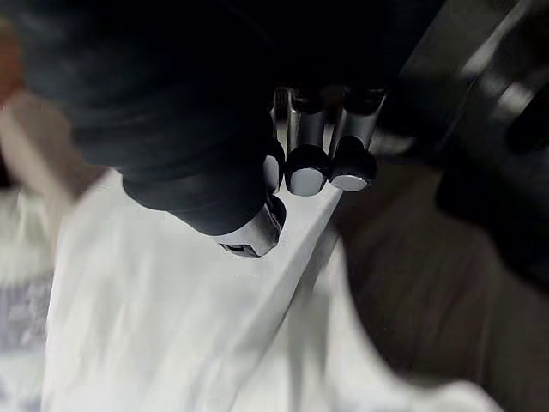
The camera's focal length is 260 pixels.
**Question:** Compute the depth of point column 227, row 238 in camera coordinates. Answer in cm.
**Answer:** 7.3 cm

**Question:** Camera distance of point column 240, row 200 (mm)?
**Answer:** 63 mm

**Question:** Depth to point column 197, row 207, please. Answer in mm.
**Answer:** 60 mm

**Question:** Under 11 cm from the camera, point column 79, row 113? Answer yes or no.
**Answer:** yes

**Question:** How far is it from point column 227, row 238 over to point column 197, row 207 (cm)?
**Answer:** 1.6 cm

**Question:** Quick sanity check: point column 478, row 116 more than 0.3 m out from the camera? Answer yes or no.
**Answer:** no

